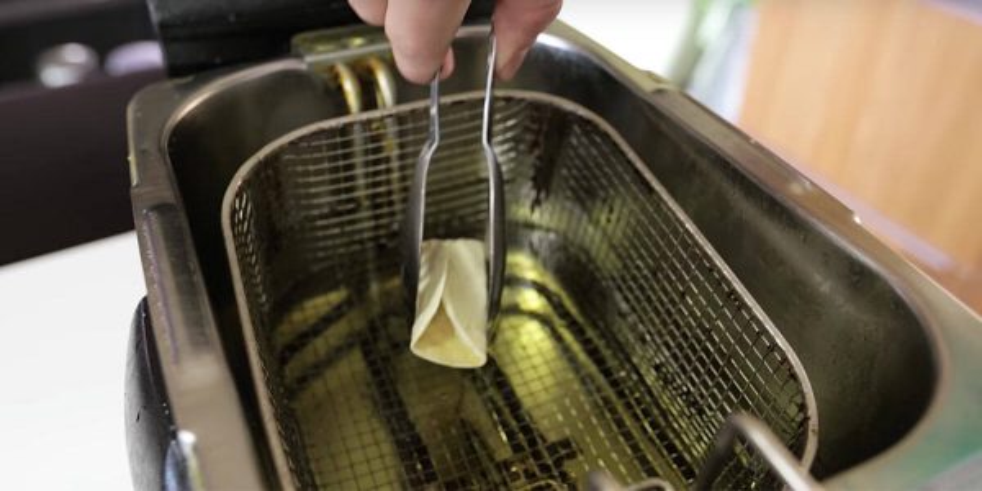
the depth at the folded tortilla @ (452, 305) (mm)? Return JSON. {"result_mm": 641}
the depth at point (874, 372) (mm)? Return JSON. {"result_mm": 560}
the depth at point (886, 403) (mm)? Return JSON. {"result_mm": 549}
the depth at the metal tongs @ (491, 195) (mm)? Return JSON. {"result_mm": 634}
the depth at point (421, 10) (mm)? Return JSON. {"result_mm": 476}
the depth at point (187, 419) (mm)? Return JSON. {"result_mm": 467}
